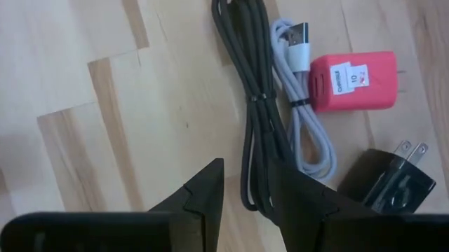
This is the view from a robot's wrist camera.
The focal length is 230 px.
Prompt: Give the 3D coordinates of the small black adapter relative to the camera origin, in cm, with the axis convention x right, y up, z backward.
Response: (9.2, -3.2, -12.9)

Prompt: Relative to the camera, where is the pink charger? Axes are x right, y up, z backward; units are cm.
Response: (7.0, 2.7, -12.4)

